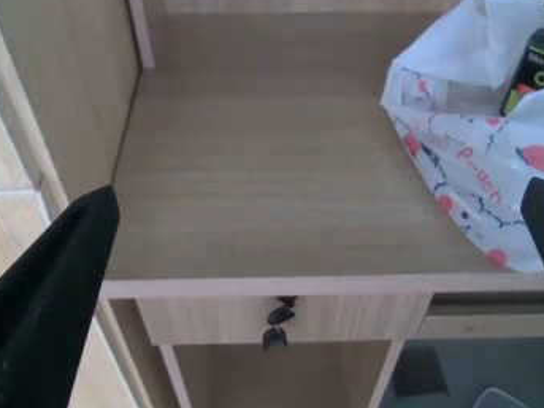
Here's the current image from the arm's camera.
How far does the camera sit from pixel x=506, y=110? Pixel x=506, y=110 sits about 597 mm away.
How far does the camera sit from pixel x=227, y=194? Pixel x=227, y=194 sits about 526 mm away.
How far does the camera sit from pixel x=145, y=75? Pixel x=145, y=75 sits about 659 mm away.
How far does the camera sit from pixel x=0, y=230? Pixel x=0, y=230 sits about 409 mm away.
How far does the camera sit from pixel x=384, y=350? Pixel x=384, y=350 sits about 656 mm away.
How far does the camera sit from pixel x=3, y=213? Pixel x=3, y=213 sits about 393 mm away.
